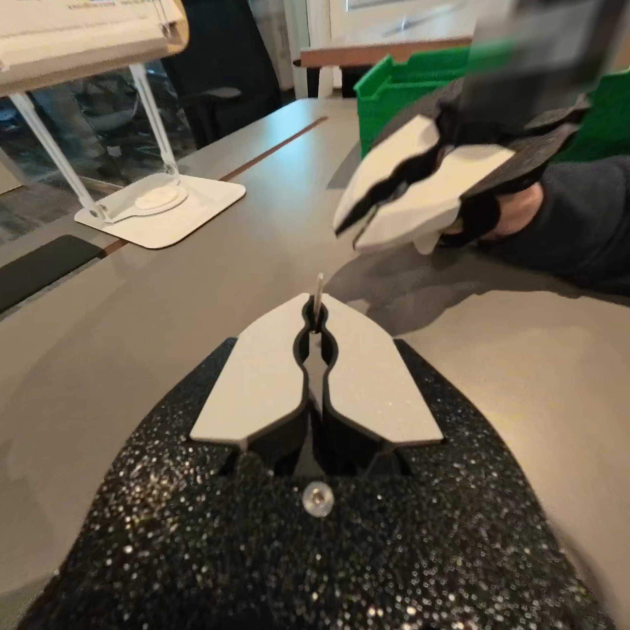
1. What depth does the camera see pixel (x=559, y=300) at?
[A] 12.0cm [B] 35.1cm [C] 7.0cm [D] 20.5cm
D
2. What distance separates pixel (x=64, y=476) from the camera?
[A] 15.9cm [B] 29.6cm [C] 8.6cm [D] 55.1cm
A
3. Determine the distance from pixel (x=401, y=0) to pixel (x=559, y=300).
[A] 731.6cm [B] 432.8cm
B
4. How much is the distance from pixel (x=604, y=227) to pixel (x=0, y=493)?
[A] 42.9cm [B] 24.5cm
A
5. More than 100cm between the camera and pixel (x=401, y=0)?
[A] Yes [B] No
A
